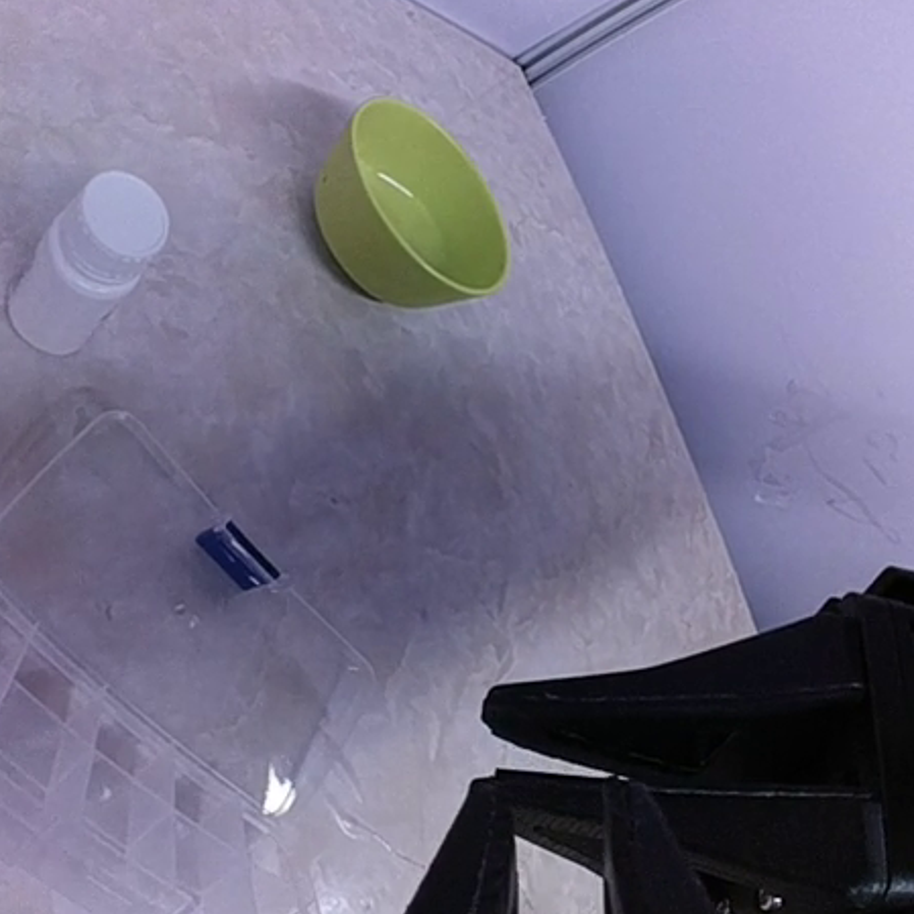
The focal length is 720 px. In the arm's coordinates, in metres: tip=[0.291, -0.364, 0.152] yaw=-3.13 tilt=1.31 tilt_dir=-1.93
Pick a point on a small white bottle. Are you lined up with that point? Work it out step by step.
Small white bottle: at (96, 249)
Going straight down, the gripper lands at: (138, 828)
Offset right in the image ≈ -0.082 m
Offset up in the image ≈ 0.122 m
Image right, in the arm's axes = (cos(yaw), sin(yaw)) = (cos(-3.13), sin(-3.13)) = (-1.000, -0.012)
Image up, in the arm's axes = (-sin(yaw), cos(yaw)) = (0.012, -1.000)
Move = offset right × image right + offset up × image up = -0.082 × (-1.000, -0.012) + 0.122 × (0.012, -1.000) = (0.083, -0.121) m
Goal = tip + move = (0.291, -0.364) + (0.083, -0.121) = (0.374, -0.485) m
Length of the move = √(0.083² + (-0.121)²) = 0.147 m
Lined up (within 0.02 m)? 0.147 ≥ 0.02, so no
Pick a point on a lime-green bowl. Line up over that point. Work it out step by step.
Lime-green bowl: at (432, 231)
Going straight down, the gripper lands at: (138, 828)
Offset right in the image ≈ 0.058 m
Offset up in the image ≈ 0.312 m
Image right, in the arm's axes = (cos(yaw), sin(yaw)) = (cos(-3.13), sin(-3.13)) = (-1.000, -0.012)
Image up, in the arm's axes = (-sin(yaw), cos(yaw)) = (0.012, -1.000)
Move = offset right × image right + offset up × image up = 0.058 × (-1.000, -0.012) + 0.312 × (0.012, -1.000) = (-0.054, -0.313) m
Goal = tip + move = (0.291, -0.364) + (-0.054, -0.313) = (0.237, -0.677) m
Length of the move = √((-0.054)² + (-0.313)²) = 0.318 m
Lined up already (within 0.02 m)? 0.318 ≥ 0.02, so no
